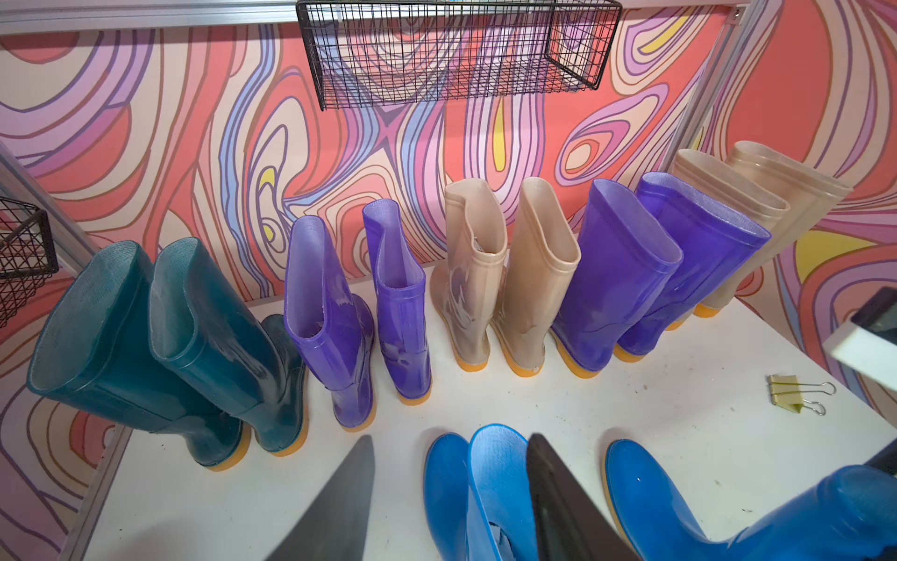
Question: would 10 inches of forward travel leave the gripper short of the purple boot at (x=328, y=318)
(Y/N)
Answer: N

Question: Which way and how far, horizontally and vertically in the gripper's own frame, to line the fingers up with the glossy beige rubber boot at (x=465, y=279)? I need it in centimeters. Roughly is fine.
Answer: right: 2 centimeters, then down: 9 centimeters

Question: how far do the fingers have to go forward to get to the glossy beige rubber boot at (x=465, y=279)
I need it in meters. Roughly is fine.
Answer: 0.29 meters

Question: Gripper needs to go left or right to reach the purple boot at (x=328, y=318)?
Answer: left

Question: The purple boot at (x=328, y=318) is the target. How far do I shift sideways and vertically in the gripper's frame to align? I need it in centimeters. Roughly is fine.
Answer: left: 11 centimeters, then down: 7 centimeters

